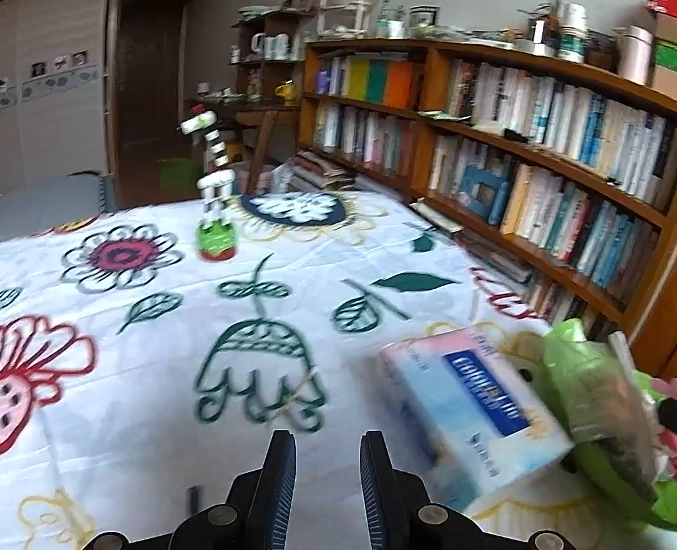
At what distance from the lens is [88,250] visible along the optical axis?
1.321 ft

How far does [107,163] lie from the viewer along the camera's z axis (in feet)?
9.583

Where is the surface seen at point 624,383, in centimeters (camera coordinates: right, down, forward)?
(22.0, 7.1, 22.6)

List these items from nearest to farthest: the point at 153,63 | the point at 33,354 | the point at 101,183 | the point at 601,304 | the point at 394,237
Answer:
the point at 33,354, the point at 394,237, the point at 601,304, the point at 101,183, the point at 153,63

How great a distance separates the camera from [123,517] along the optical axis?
164mm

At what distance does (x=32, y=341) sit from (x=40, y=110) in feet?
11.208

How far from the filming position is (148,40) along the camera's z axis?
399.1 centimetres

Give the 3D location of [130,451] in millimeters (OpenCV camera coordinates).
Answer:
(-135, 109, 202)

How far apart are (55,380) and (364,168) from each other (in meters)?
1.342

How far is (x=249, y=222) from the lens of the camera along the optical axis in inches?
19.50

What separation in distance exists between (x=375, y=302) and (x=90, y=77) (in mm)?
3512

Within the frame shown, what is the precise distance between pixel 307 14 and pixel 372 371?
7.010 ft

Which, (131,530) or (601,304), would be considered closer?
(131,530)

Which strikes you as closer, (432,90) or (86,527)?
(86,527)

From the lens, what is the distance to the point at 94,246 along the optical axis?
0.413m

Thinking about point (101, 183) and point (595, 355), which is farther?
point (101, 183)

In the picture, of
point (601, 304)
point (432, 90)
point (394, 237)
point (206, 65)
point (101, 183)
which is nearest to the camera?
point (394, 237)

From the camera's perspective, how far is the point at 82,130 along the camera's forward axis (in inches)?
104.32

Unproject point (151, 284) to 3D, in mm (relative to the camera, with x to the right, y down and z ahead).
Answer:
(-187, 4, 357)

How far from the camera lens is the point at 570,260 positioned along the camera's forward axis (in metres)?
0.887

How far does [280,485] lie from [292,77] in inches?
93.90

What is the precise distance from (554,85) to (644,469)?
3.183 ft

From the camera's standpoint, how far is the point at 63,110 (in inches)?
97.37
